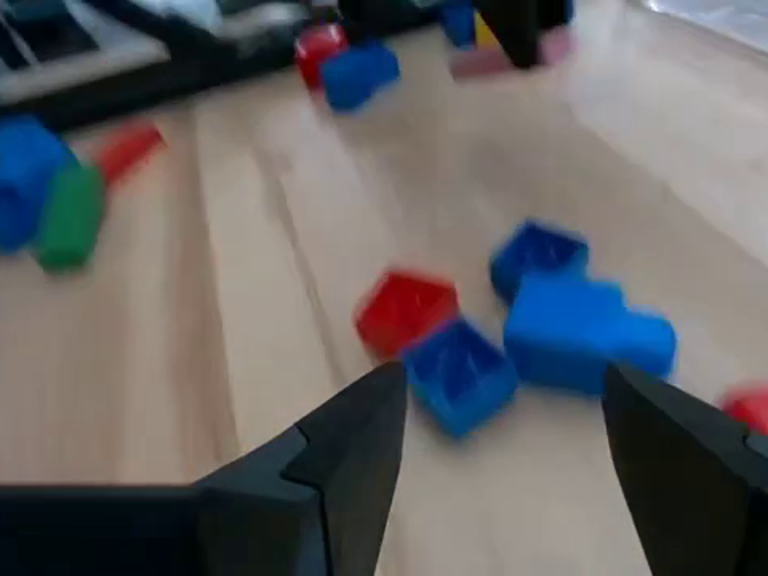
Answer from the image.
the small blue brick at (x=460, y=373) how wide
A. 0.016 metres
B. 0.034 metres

B

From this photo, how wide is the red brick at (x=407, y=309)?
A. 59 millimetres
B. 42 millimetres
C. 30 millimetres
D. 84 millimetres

B

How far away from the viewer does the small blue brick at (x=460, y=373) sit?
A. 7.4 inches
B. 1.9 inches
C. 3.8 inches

A

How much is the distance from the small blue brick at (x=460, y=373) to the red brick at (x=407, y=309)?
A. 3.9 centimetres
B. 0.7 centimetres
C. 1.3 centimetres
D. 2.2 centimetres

A

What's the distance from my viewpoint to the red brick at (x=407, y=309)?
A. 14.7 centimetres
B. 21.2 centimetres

B

